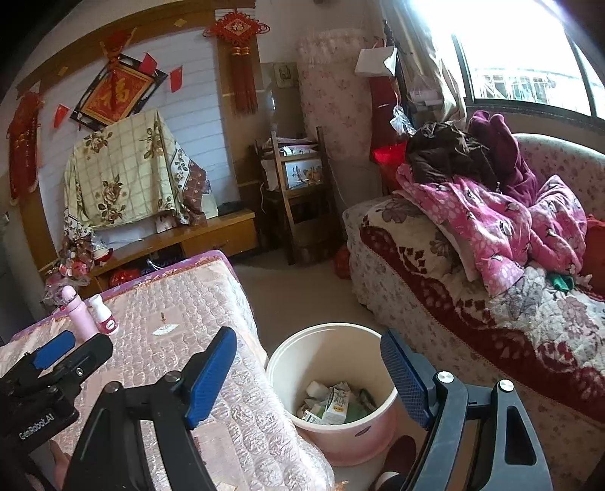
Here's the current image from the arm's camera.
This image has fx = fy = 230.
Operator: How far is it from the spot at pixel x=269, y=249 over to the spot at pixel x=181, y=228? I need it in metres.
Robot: 0.744
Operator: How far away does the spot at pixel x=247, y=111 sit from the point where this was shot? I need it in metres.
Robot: 1.530
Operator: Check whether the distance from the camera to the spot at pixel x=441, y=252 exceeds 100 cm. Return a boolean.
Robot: false
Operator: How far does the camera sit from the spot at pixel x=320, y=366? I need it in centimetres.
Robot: 57.4
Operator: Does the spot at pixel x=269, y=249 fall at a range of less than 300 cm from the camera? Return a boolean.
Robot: true
